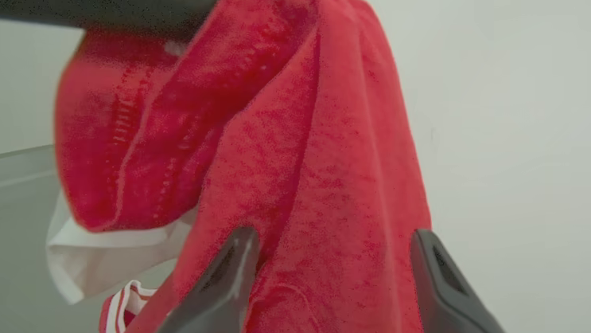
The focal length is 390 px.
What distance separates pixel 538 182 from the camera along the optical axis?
45.9cm

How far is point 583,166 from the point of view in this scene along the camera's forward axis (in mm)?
422

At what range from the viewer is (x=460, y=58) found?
1.684ft

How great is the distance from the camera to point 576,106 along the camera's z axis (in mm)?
422

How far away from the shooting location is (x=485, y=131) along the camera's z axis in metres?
0.50

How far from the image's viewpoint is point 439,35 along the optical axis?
0.53 metres

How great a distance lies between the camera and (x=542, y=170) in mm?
456

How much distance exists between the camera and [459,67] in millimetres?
517

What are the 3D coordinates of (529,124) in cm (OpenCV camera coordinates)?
(28.7, -5.3, 46.0)

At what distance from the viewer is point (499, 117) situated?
1.592ft
